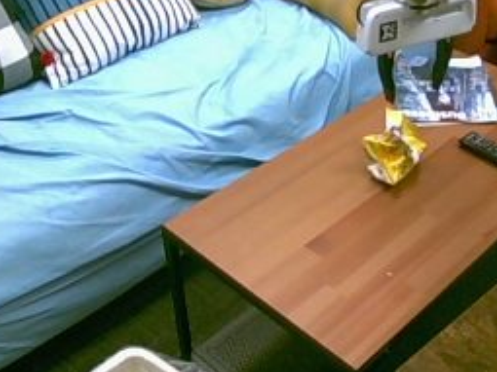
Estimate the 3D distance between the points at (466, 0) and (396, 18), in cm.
12.4
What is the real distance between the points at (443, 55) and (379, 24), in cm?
15.2
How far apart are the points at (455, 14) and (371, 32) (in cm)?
14.9
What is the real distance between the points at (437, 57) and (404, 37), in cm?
9.9
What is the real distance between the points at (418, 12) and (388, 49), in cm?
6.9
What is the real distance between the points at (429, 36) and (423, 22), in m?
0.028
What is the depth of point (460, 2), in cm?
117.6
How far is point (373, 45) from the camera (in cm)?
113.1
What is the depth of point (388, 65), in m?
1.172
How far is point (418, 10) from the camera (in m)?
1.129
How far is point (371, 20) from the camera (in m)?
1.109
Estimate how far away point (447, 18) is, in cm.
117.4
